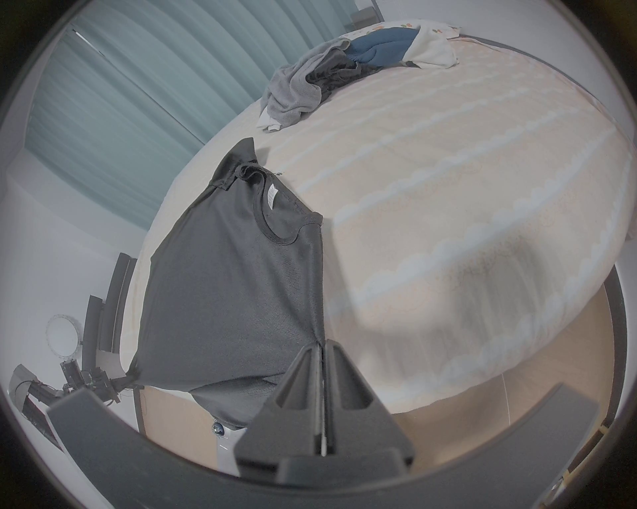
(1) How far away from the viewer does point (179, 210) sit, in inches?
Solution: 19.9 inches.
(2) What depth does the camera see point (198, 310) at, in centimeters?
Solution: 20.4 centimeters or so.
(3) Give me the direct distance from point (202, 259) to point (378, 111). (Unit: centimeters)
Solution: 36.4 centimeters
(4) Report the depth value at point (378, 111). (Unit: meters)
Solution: It's about 0.210 meters away.
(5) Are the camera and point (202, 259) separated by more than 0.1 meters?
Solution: yes
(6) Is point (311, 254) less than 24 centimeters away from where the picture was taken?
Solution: yes
